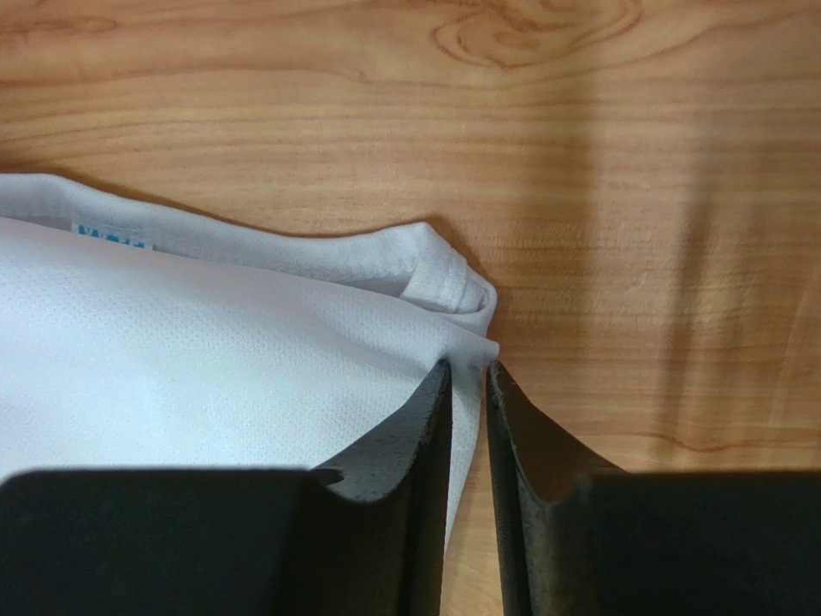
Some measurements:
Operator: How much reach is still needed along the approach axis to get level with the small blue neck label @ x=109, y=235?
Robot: 3.1 centimeters
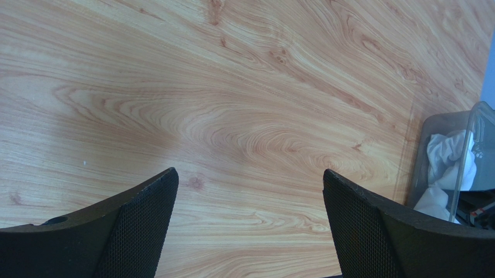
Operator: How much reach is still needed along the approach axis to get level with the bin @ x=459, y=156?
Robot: 17.1 centimeters
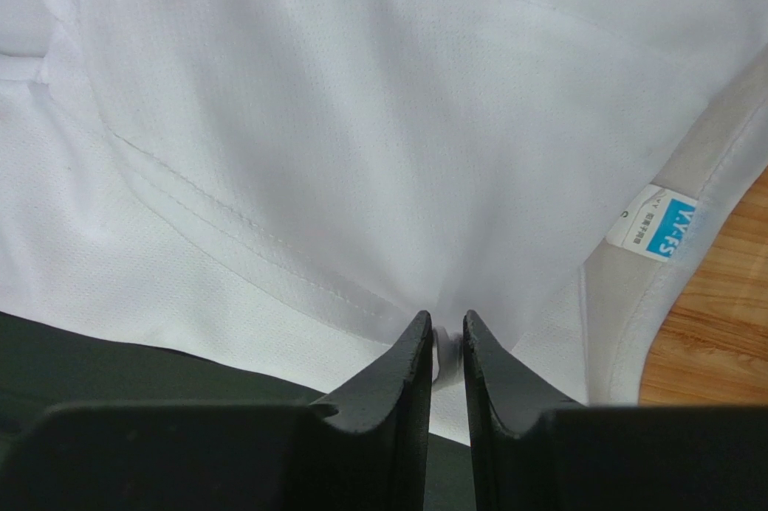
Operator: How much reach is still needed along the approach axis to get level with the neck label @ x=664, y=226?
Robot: 3.9 centimeters
